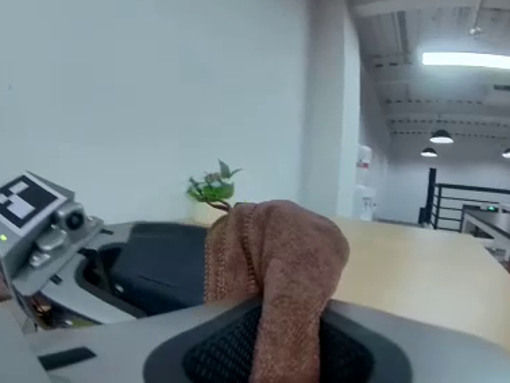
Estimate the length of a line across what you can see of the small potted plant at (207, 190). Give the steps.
Real span ≈ 15.9 cm
Edge pixels: (188, 185), (231, 197)
Apparent span = √((231 − 188)² + (197 − 185)²) = 45 px
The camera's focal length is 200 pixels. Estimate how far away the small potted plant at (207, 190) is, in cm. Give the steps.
Depth = focal length × real span ÷ apparent span = 200 × 15.9 ÷ 45 = 70.7 cm
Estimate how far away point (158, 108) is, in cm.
61.7
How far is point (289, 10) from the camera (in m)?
1.163
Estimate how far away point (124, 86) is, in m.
0.506
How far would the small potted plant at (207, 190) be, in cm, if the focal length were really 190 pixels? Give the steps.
Depth = focal length × real span ÷ apparent span = 190 × 15.9 ÷ 45 = 67.1 cm
